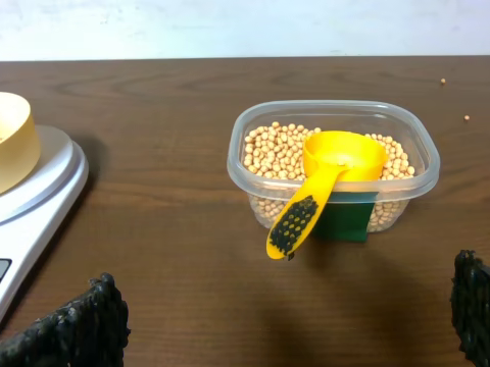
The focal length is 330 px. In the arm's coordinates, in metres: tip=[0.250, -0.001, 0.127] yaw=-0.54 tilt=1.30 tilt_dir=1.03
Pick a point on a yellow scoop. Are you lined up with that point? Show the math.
Yellow scoop: pixel (344, 157)
Going straight down, the gripper lands: below the image
Offset right in the image ≈ 0.056 m
Offset up in the image ≈ 0.173 m
Image right, in the arm's axes = (cos(yaw), sin(yaw)) = (cos(-0.54), sin(-0.54)) = (0.858, -0.514)
Image up, in the arm's axes = (-sin(yaw), cos(yaw)) = (0.514, 0.858)
Move = offset right × image right + offset up × image up = 0.056 × (0.858, -0.514) + 0.173 × (0.514, 0.858) = (0.137, 0.120) m
New position = tip + move = (0.250, -0.001) + (0.137, 0.120) = (0.387, 0.119) m
Distance to move = √(0.137² + 0.120²) = 0.182 m
Lined up (within 0.02 m)? 0.182 ≥ 0.02, so no
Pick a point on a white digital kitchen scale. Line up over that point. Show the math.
White digital kitchen scale: pixel (4, 227)
Going straight down, the gripper lands: below the image
Offset right in the image ≈ -0.219 m
Offset up in the image ≈ 0.125 m
Image right, in the arm's axes = (cos(yaw), sin(yaw)) = (cos(-0.54), sin(-0.54)) = (0.858, -0.514)
Image up, in the arm's axes = (-sin(yaw), cos(yaw)) = (0.514, 0.858)
Move = offset right × image right + offset up × image up = -0.219 × (0.858, -0.514) + 0.125 × (0.514, 0.858) = (-0.124, 0.220) m
New position = tip + move = (0.250, -0.001) + (-0.124, 0.220) = (0.126, 0.219) m
Distance to move = √((-0.124)² + 0.220²) = 0.253 m
Already lined up (within 0.02 m)? 0.253 ≥ 0.02, so no
